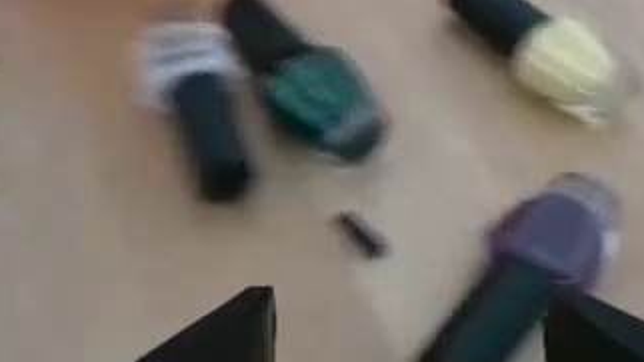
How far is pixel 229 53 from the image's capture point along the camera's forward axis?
7.10 inches

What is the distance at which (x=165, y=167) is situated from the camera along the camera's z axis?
165mm

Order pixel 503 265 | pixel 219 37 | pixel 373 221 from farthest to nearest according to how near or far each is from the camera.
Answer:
pixel 219 37, pixel 373 221, pixel 503 265

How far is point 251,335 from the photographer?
8.7 centimetres

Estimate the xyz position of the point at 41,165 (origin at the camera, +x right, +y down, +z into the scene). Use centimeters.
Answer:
(-7.1, -0.4, 16.5)

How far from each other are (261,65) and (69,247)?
65 millimetres

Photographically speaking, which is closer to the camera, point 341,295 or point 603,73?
point 341,295

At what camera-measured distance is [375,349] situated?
137 mm

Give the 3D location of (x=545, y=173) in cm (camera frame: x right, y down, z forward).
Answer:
(5.8, -0.2, 16.8)

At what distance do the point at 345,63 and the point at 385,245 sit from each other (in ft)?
0.161

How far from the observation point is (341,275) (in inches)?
5.81

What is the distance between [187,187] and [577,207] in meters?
0.092

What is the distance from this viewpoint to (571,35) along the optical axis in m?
0.176

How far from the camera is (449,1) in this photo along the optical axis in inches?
7.74

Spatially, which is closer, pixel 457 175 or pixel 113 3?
pixel 457 175

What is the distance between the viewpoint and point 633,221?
0.159 m

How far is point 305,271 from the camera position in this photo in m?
0.148

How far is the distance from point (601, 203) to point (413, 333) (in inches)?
2.08

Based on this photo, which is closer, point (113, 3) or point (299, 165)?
point (299, 165)

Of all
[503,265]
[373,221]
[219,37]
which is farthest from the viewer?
[219,37]

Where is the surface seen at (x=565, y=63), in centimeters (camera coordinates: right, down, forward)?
(6.5, -3.2, 17.2)

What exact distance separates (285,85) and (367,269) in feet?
0.165
